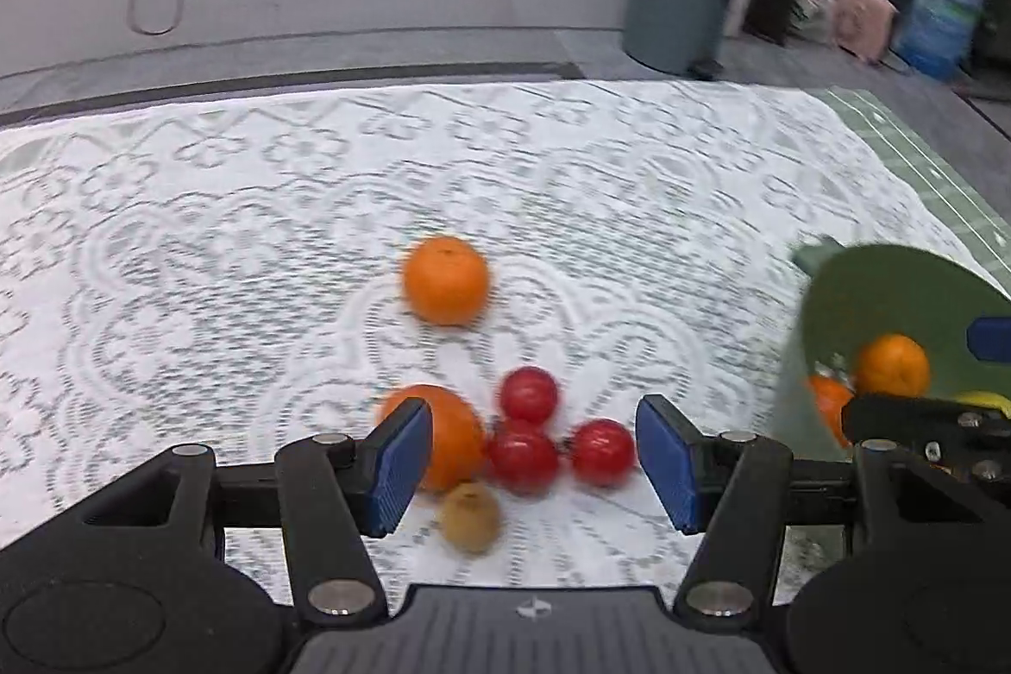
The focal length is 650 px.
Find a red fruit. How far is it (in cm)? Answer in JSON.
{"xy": [604, 450], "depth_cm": 26.7}
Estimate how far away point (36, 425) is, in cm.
23.9
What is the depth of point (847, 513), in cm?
8.8
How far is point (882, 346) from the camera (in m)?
0.318
